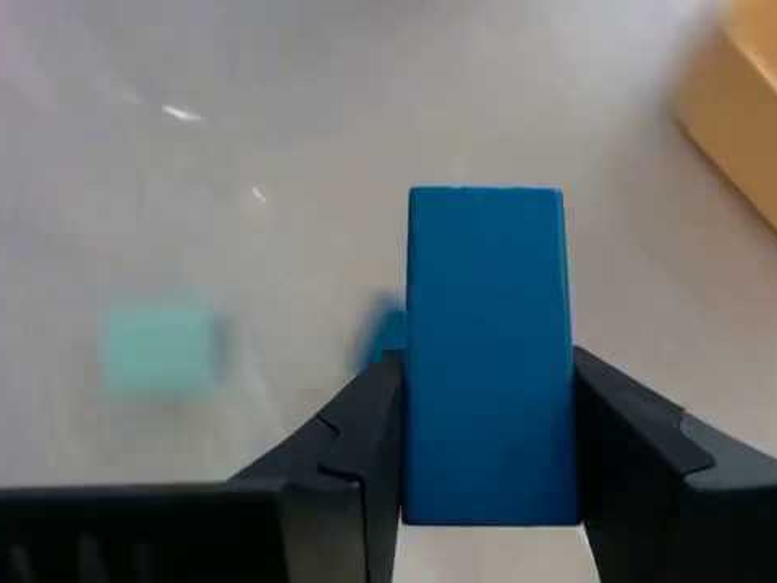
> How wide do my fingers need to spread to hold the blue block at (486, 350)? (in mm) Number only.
28
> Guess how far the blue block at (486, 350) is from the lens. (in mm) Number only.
90
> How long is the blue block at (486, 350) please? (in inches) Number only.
2.3
